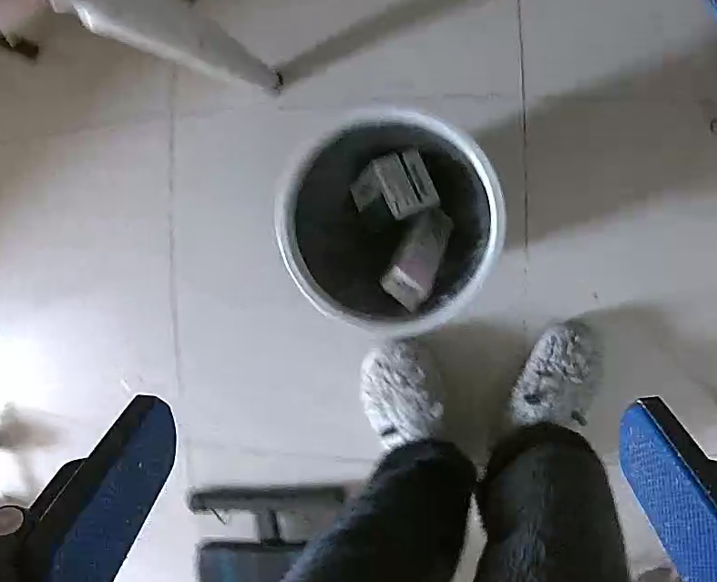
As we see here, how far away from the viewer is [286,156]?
850 millimetres

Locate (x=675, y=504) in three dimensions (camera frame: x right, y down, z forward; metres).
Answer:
(0.059, 0.042, 0.088)

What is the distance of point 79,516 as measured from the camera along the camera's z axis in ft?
0.253

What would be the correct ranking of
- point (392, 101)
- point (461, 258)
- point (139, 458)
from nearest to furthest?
point (139, 458), point (461, 258), point (392, 101)

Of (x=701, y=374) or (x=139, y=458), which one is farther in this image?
(x=701, y=374)

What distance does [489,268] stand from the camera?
56.2cm

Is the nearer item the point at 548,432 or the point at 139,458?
the point at 139,458

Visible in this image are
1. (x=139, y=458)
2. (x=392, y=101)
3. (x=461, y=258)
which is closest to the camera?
(x=139, y=458)

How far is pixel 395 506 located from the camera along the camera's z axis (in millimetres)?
587

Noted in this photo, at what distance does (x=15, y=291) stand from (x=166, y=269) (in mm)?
386

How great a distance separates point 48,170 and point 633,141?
102.9 centimetres

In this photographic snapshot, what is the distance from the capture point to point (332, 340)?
87.5 centimetres

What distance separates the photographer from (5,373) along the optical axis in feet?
3.382

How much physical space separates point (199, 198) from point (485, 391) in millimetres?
550

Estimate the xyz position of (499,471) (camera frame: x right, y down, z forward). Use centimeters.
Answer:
(17.2, 22.7, 65.9)

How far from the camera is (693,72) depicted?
27.90 inches

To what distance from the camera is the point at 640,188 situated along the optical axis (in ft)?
2.472

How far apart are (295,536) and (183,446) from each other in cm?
25.4

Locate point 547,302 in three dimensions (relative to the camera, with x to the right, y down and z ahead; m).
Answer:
(0.280, 0.020, 0.805)

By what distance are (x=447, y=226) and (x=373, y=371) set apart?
25.1cm

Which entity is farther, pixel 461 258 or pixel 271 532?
pixel 271 532

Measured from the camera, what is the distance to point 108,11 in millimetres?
417

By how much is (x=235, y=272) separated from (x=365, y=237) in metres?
0.269
